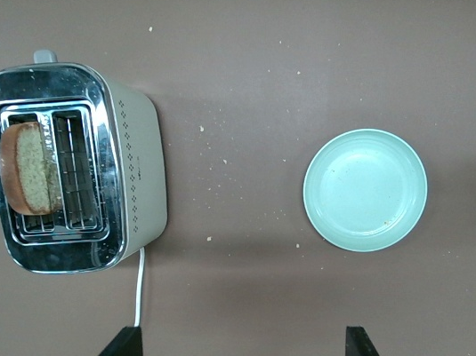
Q1. you're the gripper. is the bread slice at (28, 168) less than 30 inches from your fingertips?
A1. yes

Q2. Which way is the pale green plate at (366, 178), left or right of the gripper jaws?
A2. right

Q3. How far do you have to raise or lower the gripper, in its own frame, to point straight at the toaster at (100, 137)? A rough figure will do. Write numbers in words.
A3. up: five inches

Q4. In the wrist camera's image, what's the vertical gap between the pale green plate and the gripper's pointing direction? A rough figure will do. Write numbers in words.
A4. up: three inches

Q5. Identify whether the toaster is left or right of the gripper in the image.
A5. left

Q6. distance from camera to the toaster? A rough figure will do. Write numbers in words.
A6. fifteen inches

